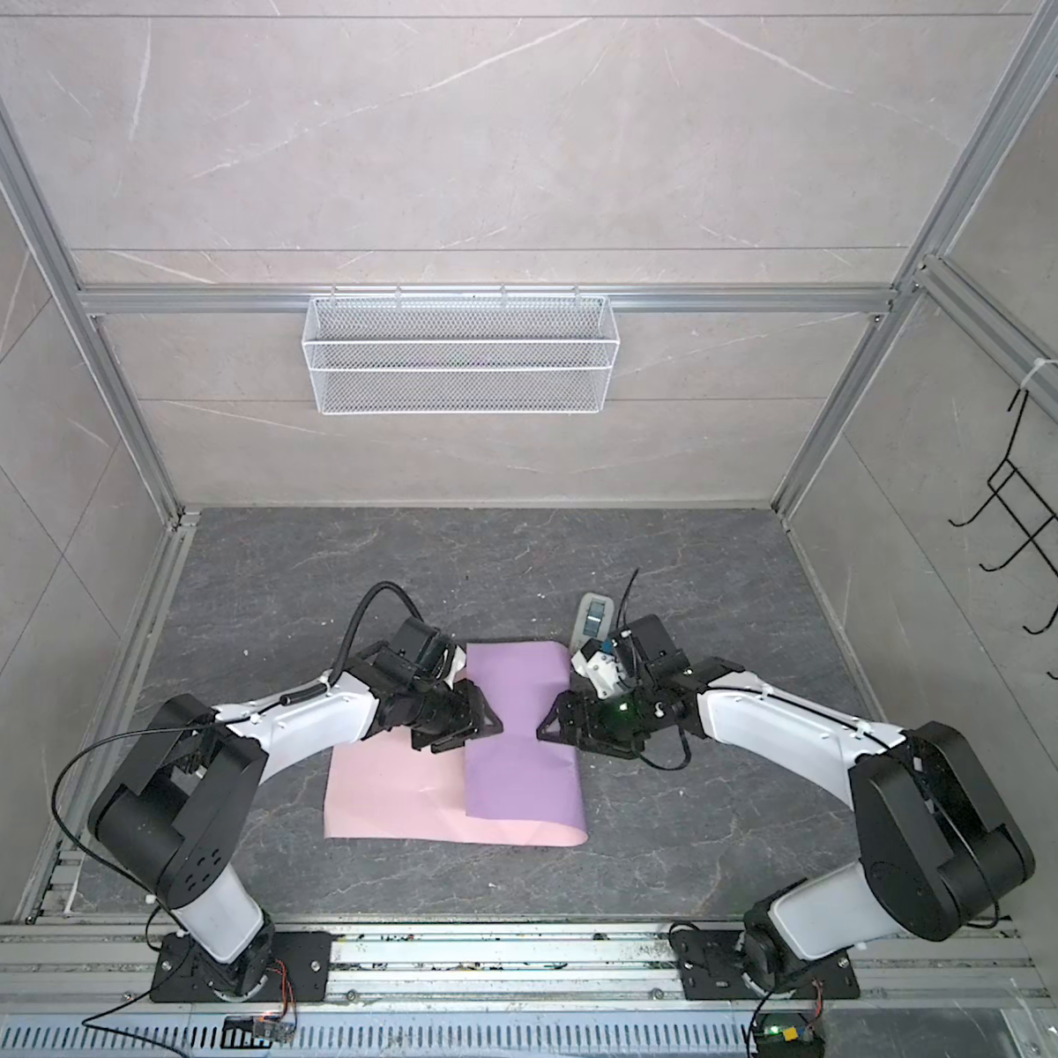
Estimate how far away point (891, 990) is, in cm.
74.8
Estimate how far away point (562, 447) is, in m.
1.166
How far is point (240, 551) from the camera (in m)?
1.162
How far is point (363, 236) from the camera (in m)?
0.880
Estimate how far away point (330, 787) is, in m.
0.888
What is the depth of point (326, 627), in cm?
106.3
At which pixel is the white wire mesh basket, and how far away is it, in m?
(355, 366), 0.952 m
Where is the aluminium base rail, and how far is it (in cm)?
(398, 989), 74.3 cm
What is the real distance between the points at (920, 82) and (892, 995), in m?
1.062
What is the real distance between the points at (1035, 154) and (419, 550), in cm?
96.0
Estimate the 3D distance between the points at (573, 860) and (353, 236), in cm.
88.0
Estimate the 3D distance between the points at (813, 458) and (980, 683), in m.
0.469
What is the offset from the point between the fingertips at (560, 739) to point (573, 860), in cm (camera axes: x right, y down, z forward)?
0.9, 14.2, -4.9
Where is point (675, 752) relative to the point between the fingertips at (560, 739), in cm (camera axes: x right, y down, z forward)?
10.8, -2.4, -14.2
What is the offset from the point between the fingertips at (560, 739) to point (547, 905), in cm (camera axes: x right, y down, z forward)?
-3.1, 18.4, -8.3
